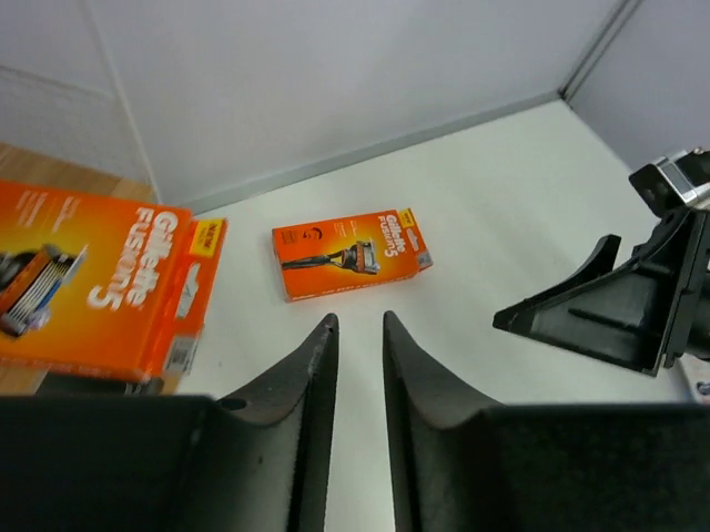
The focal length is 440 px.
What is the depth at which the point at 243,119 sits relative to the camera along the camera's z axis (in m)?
0.54

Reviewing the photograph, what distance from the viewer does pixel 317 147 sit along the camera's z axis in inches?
25.56

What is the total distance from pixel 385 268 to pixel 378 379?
142 millimetres

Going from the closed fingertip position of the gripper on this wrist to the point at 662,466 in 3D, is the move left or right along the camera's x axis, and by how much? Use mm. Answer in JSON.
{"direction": "right", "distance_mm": 23}

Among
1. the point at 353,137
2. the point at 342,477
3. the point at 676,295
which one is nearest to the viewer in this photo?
the point at 676,295

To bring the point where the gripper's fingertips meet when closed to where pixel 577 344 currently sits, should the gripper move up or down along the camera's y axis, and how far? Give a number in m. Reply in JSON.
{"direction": "down", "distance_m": 0.028}

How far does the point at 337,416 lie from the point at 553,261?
0.40 meters

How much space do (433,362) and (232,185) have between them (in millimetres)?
576

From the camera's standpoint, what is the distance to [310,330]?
532 mm

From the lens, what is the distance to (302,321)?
1.758 ft

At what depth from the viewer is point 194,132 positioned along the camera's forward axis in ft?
1.69

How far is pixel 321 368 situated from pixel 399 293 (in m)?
0.48

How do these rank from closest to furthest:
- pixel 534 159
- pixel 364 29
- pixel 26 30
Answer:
pixel 26 30 → pixel 364 29 → pixel 534 159

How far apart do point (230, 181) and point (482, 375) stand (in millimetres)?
429

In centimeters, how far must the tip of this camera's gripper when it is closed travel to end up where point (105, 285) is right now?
15.9

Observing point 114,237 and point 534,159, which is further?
point 534,159

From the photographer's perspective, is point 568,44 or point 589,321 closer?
point 589,321

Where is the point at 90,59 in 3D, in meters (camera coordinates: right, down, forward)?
(-0.244, -0.188, 0.387)

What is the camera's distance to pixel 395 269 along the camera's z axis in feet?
1.87

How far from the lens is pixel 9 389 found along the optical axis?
0.22 m

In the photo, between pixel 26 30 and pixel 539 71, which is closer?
pixel 26 30

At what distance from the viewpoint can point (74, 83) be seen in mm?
239

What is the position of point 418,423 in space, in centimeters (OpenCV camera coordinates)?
(0.8, 2.2, 6.0)

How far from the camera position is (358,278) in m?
0.55

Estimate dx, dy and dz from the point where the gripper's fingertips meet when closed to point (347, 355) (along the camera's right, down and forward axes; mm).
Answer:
(-15, 87, 376)

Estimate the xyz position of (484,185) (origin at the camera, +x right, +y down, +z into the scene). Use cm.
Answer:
(19.9, -13.3, 70.4)

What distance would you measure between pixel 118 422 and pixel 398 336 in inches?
3.54
